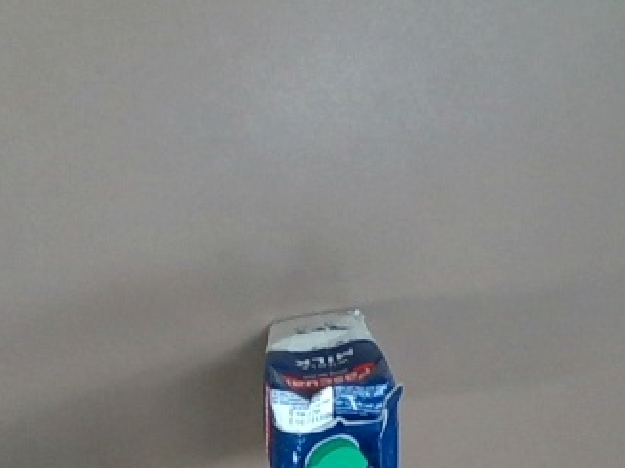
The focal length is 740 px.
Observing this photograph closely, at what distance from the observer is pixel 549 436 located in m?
0.60

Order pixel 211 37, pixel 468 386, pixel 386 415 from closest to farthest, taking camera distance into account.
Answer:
pixel 386 415, pixel 211 37, pixel 468 386

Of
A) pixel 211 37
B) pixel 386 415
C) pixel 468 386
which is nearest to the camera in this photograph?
pixel 386 415

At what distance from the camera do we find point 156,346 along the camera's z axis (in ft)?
1.87

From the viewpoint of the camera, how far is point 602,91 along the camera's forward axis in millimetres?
580

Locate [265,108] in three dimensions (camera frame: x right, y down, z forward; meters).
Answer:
(-0.036, -0.092, 0.562)

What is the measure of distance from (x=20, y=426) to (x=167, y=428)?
0.386 feet

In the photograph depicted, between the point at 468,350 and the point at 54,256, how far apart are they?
1.085 feet

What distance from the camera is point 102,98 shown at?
0.55m

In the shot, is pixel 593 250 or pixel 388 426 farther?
pixel 593 250

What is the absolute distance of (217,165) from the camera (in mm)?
563

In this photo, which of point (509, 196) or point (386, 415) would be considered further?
point (509, 196)

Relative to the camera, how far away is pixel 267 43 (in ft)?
1.83

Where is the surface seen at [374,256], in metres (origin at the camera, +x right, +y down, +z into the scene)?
(0.047, 0.018, 0.577)

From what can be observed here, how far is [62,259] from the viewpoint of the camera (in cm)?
55.9

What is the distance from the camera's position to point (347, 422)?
381 mm

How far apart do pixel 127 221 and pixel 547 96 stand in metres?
0.33

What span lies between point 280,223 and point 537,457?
284 millimetres

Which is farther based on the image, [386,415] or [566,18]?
[566,18]

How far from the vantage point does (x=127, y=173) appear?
55.8 cm

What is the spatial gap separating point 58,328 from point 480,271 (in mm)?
331

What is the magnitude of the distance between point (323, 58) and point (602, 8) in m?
0.21

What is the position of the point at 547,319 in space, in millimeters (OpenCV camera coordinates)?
(185, 68, 591)
